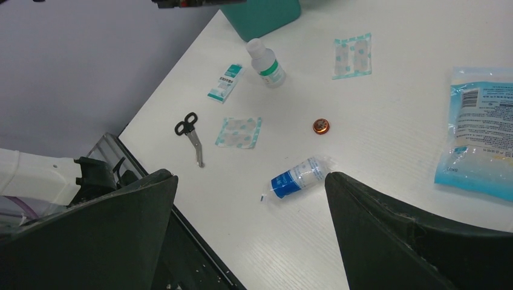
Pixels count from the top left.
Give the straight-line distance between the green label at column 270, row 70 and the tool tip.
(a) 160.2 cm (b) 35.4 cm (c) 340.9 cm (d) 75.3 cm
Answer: (b)
